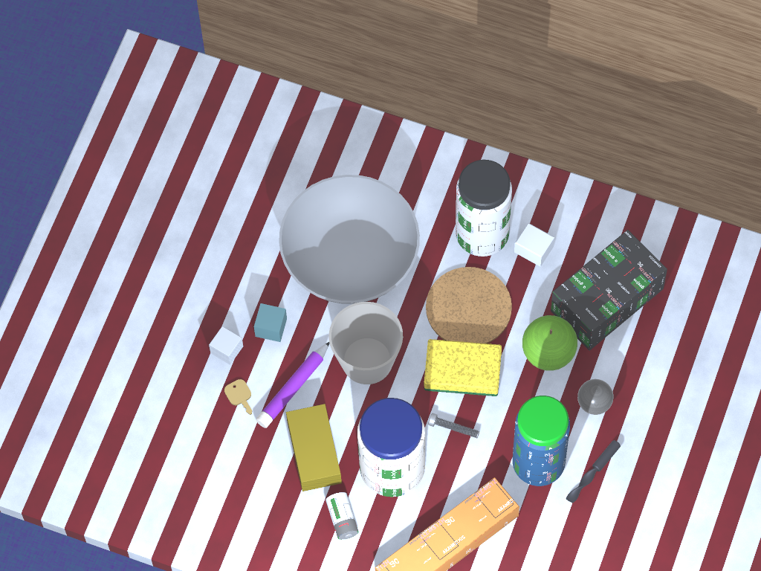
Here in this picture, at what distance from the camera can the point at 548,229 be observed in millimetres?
3504

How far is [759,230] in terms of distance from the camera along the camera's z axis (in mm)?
3978

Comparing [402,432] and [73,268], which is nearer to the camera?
[402,432]

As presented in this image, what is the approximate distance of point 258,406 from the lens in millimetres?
3418

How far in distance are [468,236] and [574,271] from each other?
0.143 m

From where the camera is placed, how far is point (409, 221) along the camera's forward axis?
11.374 feet

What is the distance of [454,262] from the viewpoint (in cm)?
348.8

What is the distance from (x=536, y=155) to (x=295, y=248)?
648 millimetres

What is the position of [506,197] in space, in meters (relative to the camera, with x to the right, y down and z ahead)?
(0.150, -0.105, 3.368)

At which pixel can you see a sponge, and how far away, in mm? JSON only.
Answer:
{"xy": [462, 367], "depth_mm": 3405}

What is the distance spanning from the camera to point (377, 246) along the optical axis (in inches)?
137.55

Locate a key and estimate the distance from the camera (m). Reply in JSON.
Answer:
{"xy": [238, 394], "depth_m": 3.421}

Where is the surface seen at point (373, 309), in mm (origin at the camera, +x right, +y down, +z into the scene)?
(-8, 29, 3390)

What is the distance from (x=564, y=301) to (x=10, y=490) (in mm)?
699

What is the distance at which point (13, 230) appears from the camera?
441.4 cm

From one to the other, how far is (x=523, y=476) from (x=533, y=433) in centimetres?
13.0

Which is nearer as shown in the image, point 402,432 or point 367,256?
point 402,432

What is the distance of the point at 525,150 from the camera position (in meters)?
4.016
